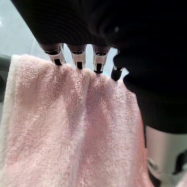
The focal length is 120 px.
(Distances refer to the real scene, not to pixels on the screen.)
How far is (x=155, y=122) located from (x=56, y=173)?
0.105 meters

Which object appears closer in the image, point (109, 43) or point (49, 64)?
point (109, 43)

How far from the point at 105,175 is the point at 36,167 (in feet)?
0.241

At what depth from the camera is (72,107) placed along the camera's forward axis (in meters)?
0.140

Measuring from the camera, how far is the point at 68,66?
154 millimetres

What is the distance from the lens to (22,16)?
0.219 ft

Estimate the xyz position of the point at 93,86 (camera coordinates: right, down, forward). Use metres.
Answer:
(0.000, -0.009, 0.157)

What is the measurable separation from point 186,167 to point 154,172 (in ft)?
0.069

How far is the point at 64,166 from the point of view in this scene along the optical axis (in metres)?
0.119

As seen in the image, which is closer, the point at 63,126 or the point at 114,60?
the point at 114,60

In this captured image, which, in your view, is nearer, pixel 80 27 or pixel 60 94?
pixel 80 27

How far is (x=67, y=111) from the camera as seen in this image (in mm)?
137

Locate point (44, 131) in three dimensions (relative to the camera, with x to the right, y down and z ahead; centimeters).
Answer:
(-5.2, 4.1, 12.8)

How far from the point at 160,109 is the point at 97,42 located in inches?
2.28

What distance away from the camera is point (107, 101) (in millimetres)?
157

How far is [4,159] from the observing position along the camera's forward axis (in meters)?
0.109

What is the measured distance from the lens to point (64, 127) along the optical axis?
13.1cm

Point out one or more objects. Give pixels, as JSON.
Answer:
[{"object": "towel", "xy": [62, 128]}]
